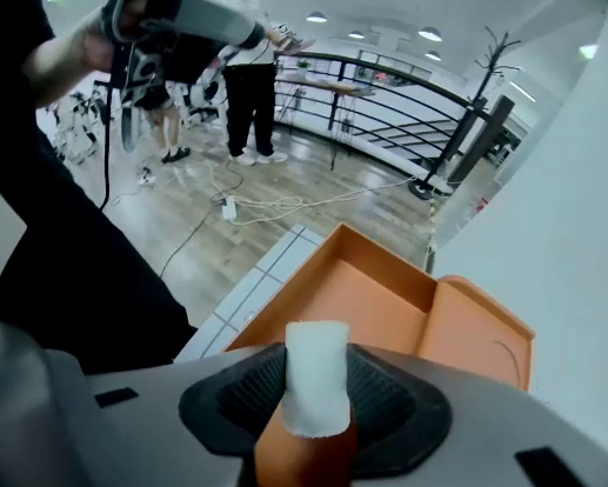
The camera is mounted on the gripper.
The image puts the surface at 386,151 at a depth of 7 ft.
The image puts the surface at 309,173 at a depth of 6 ft.
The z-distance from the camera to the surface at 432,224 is 5 ft.
